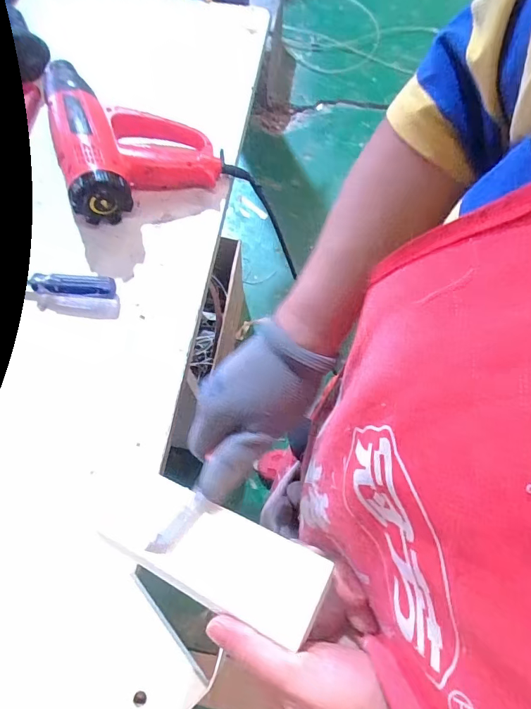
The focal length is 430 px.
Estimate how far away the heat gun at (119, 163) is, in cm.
54.0
